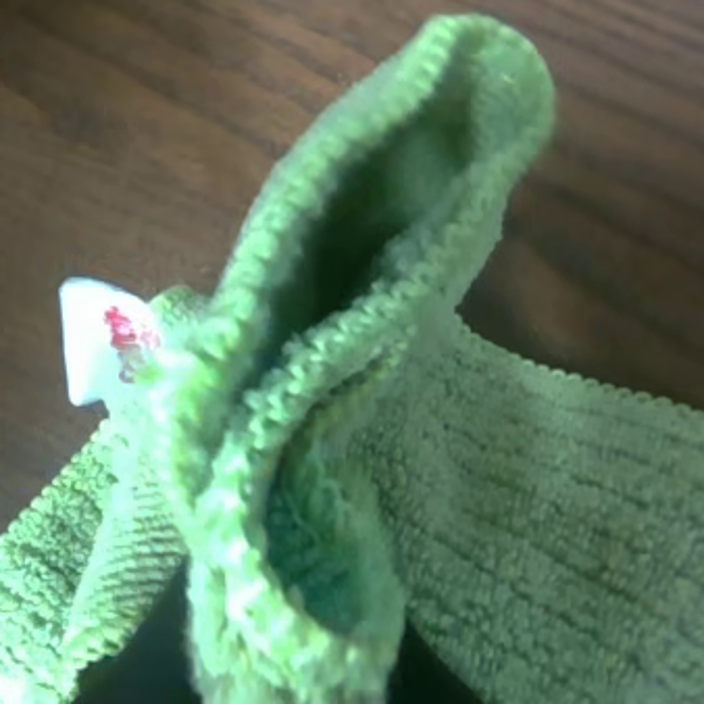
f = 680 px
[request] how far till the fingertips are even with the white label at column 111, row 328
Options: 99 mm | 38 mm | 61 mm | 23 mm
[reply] 61 mm
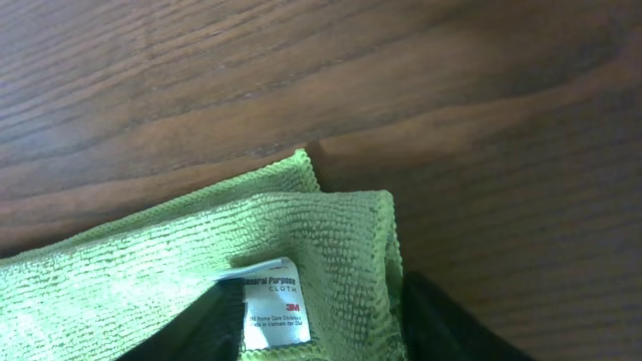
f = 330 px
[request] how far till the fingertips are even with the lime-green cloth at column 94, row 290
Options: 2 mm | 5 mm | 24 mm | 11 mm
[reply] 24 mm
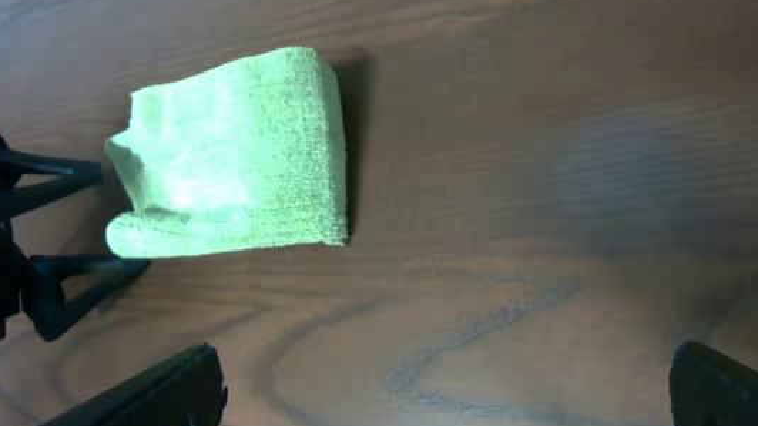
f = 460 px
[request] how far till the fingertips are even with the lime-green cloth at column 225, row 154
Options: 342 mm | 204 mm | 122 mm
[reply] 204 mm
